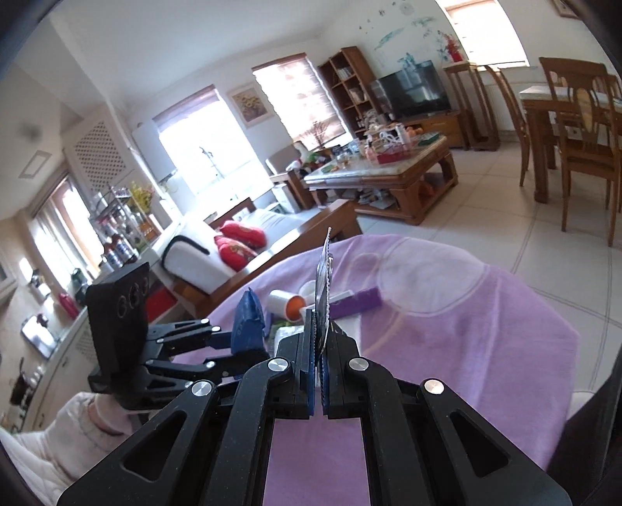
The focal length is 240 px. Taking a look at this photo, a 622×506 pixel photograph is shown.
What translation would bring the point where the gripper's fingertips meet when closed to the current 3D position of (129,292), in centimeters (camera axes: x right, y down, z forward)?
(-15.1, -1.0, 2.6)

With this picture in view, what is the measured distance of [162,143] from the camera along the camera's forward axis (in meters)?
2.29

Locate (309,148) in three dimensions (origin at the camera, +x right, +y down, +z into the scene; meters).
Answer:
(-0.044, -1.752, 3.478)

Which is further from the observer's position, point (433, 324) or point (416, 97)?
point (416, 97)

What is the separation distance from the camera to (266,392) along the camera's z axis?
6.7cm

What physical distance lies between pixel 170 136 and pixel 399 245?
11.531 feet

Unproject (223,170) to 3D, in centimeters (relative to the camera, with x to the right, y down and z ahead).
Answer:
(-124.7, -127.4, 307.8)

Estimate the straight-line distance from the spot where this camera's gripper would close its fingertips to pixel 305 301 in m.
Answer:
0.22

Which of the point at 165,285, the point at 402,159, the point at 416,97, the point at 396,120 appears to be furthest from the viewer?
the point at 396,120

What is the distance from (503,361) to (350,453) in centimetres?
16.3

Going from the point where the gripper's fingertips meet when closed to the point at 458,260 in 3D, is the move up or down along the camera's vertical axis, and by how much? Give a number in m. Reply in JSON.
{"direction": "up", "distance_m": 0.036}

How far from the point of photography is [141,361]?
0.15 m

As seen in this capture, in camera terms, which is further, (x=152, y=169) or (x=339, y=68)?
(x=339, y=68)

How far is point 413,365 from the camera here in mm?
210

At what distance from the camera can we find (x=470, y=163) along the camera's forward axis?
1968mm

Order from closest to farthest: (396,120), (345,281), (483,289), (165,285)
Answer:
(483,289) → (345,281) → (165,285) → (396,120)

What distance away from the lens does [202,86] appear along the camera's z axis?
2.59 metres

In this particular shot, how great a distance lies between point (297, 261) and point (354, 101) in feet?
12.85

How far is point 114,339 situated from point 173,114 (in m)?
3.68

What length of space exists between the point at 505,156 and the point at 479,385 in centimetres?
273.0

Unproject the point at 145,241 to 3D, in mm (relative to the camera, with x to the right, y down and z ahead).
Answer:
(-966, -108, 1158)

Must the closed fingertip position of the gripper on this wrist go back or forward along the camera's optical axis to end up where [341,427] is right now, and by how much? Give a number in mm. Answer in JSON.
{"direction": "forward", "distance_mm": 65}

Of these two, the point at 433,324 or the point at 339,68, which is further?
the point at 339,68

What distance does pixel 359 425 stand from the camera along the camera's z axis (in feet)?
0.61

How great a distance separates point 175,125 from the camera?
8.498 ft

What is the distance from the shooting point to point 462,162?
2055mm

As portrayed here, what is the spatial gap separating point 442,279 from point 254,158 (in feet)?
11.43
